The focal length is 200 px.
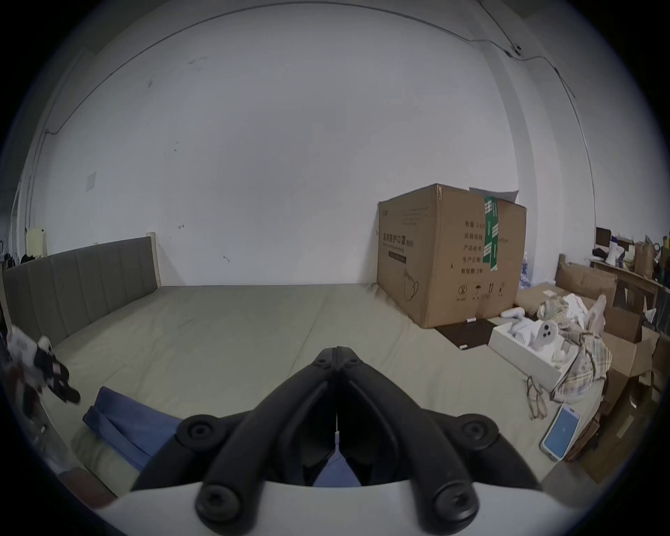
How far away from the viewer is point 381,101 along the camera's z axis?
3.238 ft

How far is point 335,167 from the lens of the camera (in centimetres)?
106.3

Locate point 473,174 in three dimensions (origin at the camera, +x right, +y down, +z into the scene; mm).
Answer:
(1049, -713, 1154)

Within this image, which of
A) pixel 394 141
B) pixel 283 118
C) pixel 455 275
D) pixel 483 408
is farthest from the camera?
pixel 394 141

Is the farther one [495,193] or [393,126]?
[393,126]

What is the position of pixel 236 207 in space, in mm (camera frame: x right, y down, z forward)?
(-577, -357, 1042)

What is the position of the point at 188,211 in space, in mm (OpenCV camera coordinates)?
(-928, -357, 1001)

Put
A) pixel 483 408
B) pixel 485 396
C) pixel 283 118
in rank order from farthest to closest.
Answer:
pixel 283 118
pixel 485 396
pixel 483 408

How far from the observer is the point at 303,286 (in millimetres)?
1122

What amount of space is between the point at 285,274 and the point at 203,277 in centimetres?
55.1

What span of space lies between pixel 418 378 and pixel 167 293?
1313 mm

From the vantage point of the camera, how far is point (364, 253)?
3.898ft

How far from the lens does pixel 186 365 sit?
0.385 metres

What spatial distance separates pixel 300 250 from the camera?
1.138 metres

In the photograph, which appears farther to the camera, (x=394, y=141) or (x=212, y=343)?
(x=394, y=141)

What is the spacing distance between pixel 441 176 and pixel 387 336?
1153 millimetres

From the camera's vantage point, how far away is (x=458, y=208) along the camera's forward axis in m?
0.555

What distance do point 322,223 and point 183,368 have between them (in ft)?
3.178

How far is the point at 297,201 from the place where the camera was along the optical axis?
3.547 ft

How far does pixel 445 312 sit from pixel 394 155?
0.977 m

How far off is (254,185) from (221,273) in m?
0.568

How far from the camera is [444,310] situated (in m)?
0.627

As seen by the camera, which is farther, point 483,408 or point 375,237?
point 375,237
